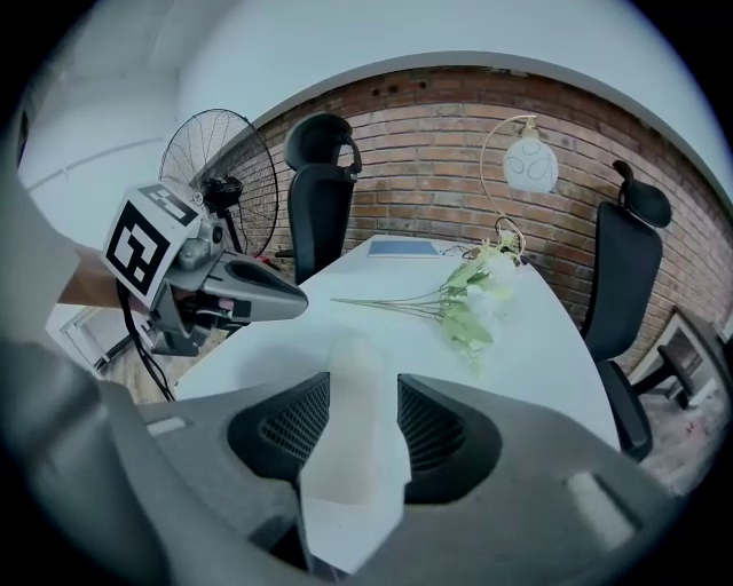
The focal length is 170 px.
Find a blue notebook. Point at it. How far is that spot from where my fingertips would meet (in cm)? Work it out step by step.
Where the fingertips would meet: at (354, 373), depth ≈ 10.7 cm
Blue notebook: at (387, 248), depth ≈ 56.2 cm
Forward = object depth - fingertip depth = 56.2 - 10.7 = 45.5 cm
Right of the fingertips ≈ 8.1 cm
Down from the fingertips ≈ -19.3 cm
Distance = sqrt(forward^2 + right^2 + down^2) = sqrt(45.5^2 + 8.1^2 + (-19.3)^2) = 50.1 cm
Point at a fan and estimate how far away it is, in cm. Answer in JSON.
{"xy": [235, 156], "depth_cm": 92.5}
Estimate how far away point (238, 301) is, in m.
0.133
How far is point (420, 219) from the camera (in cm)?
68.9
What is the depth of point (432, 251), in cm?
52.3
